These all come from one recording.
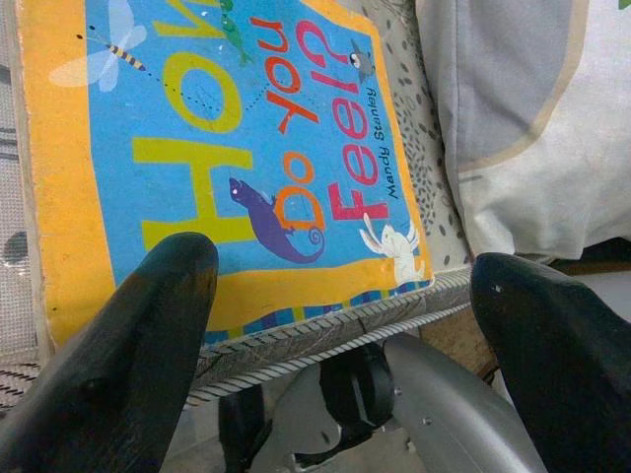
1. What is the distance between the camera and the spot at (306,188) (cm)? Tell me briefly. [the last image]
Estimated at 16.8 centimeters.
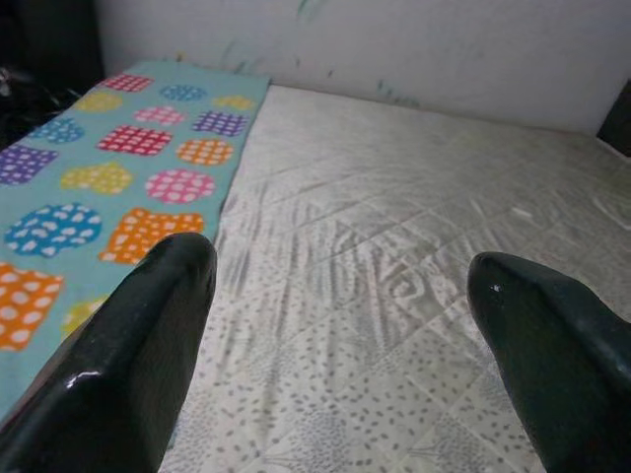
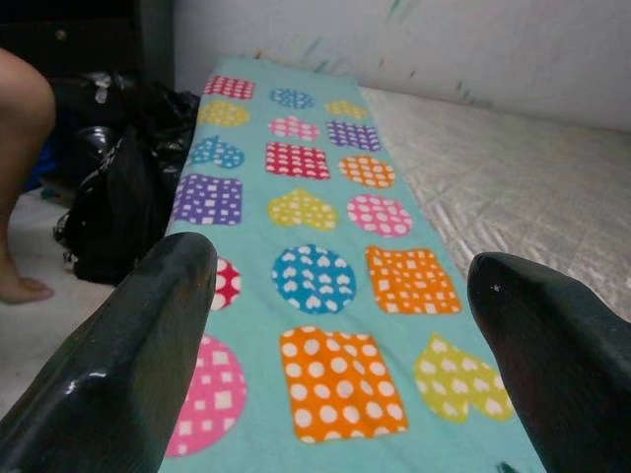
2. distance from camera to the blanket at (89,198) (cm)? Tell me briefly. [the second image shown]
Maybe 68.8 centimeters.
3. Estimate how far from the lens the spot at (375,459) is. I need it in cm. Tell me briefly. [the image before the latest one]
Roughly 41.0 centimeters.
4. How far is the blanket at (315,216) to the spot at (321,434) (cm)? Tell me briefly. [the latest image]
Somewhere around 37.1 centimeters.
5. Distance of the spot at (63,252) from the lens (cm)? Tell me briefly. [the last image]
Somewhere near 101.9 centimeters.
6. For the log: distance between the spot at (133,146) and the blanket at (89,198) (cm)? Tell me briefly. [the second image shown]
Somewhere around 21.0 centimeters.
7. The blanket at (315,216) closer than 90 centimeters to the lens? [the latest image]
Yes
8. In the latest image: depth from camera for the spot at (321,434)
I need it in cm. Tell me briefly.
Looks like 40.2 centimeters.
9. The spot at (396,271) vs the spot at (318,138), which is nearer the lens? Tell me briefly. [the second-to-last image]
That would be the spot at (396,271).
